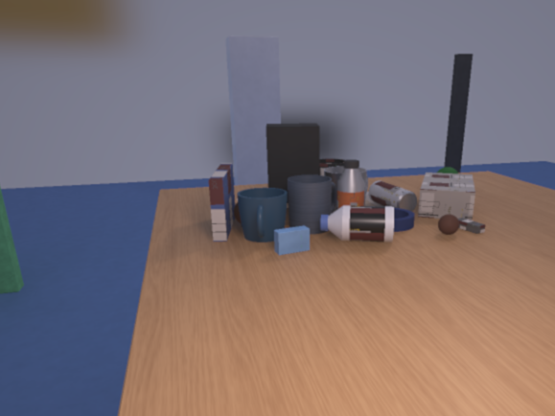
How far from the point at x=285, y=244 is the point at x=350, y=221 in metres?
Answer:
0.126
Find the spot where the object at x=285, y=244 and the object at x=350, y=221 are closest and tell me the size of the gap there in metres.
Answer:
0.041
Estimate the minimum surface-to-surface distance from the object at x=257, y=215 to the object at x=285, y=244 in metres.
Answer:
0.023
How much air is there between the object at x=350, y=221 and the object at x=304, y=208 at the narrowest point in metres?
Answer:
0.017
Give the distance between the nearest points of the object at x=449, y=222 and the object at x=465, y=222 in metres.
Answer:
0.029
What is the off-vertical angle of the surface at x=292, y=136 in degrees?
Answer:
0
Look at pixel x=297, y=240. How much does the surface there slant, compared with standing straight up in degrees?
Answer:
0
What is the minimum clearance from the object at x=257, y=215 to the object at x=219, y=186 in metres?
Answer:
0.021
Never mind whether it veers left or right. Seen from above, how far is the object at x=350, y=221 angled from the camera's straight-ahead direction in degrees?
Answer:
79
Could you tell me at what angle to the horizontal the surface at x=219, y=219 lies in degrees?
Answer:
90
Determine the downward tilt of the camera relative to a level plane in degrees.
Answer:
14
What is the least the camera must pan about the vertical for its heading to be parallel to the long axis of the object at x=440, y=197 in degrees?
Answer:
21
